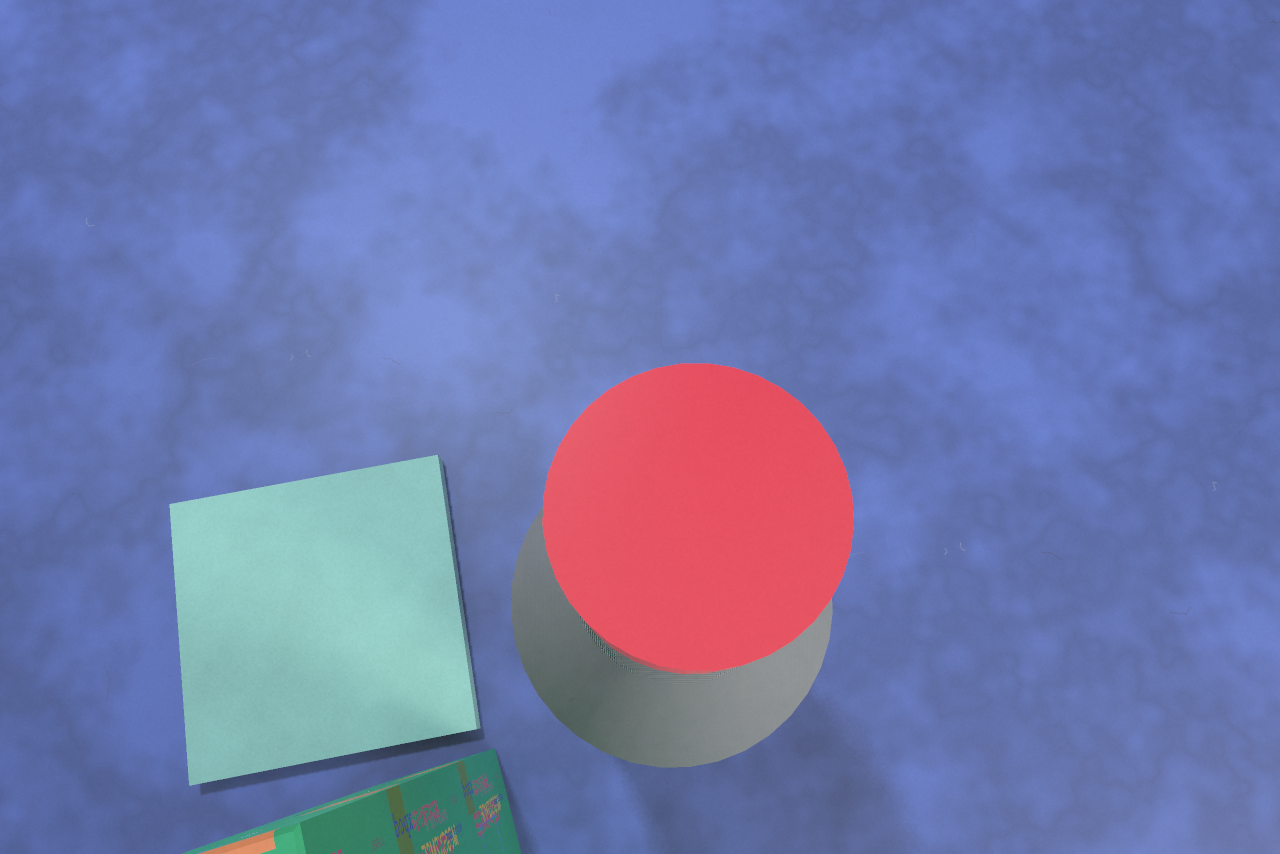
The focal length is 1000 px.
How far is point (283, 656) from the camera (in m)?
0.311
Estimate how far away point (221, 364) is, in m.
0.343
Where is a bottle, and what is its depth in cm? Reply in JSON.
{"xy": [683, 565], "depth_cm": 9.5}
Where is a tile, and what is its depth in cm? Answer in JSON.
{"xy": [320, 619], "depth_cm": 31.4}
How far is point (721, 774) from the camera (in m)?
0.309
